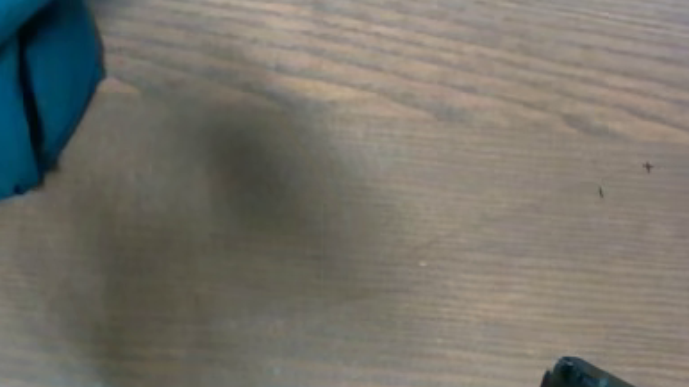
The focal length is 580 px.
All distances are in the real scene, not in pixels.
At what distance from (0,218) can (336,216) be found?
0.528 feet

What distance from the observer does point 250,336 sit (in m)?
0.262

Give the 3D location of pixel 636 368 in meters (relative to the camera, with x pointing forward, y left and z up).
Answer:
(0.304, -0.142, -0.086)

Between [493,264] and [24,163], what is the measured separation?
0.752 feet

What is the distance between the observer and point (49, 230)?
0.256 metres

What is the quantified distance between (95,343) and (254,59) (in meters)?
0.170

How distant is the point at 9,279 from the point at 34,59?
10.0 centimetres

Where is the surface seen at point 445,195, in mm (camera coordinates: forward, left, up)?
(314, -52, -1)

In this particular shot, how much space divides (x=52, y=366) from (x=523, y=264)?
0.759 feet

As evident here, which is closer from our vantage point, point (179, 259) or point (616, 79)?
point (179, 259)

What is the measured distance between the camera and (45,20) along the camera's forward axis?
0.820ft

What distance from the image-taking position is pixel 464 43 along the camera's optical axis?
357mm

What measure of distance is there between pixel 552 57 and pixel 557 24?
28 mm

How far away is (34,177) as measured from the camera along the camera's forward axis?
0.238 meters

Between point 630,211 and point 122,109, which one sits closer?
point 122,109

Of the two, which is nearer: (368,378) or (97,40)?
(368,378)

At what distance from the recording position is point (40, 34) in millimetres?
249

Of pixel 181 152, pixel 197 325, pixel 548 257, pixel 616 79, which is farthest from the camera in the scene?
pixel 616 79

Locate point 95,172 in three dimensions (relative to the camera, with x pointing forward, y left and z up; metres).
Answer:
(0.272, 0.123, 0.011)

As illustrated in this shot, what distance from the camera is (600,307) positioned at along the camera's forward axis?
312mm

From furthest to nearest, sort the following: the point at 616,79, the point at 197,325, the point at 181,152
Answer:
the point at 616,79 → the point at 181,152 → the point at 197,325

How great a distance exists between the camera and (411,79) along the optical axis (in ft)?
1.109

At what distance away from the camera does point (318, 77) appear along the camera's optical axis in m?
0.323
